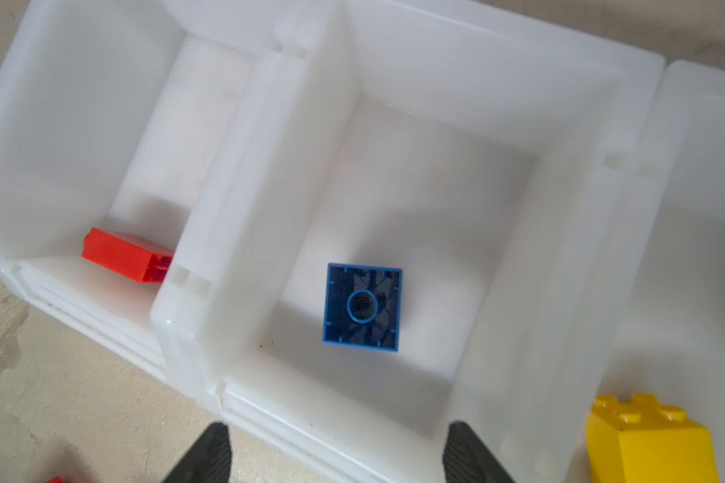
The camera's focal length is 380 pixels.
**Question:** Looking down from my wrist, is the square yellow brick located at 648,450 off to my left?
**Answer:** No.

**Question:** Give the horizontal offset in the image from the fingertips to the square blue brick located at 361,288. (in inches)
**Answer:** Probably 0.5 in to the right.

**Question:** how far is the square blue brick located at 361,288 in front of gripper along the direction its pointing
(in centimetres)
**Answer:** Roughly 7.7 cm.

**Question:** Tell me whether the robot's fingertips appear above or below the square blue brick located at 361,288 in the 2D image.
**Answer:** In the 2D image, the robot's fingertips are below the square blue brick located at 361,288.

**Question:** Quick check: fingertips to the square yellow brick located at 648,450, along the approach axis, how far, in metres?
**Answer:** The square yellow brick located at 648,450 is 0.033 m ahead.

